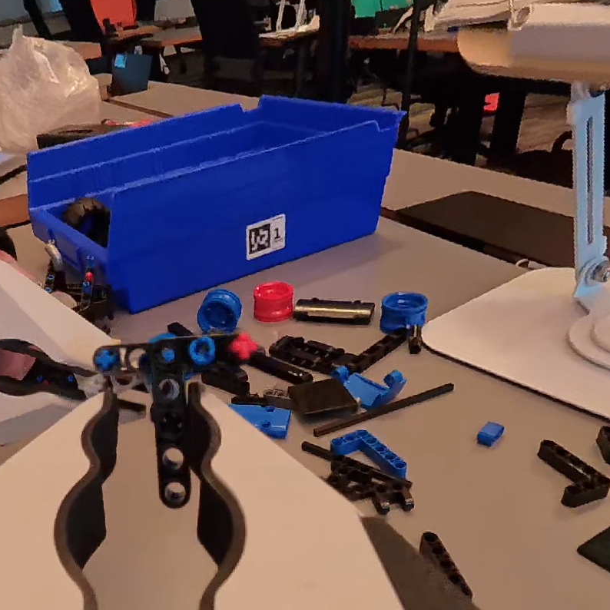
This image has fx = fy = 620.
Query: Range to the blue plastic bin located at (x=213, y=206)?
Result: 20.7 inches
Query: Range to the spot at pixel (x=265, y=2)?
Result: 215.3 inches
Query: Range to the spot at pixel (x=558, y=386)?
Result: 15.9 inches
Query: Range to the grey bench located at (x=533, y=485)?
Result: 13.0 inches
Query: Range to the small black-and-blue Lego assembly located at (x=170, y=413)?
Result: 5.3 inches
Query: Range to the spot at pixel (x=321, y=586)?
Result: 3.1 inches
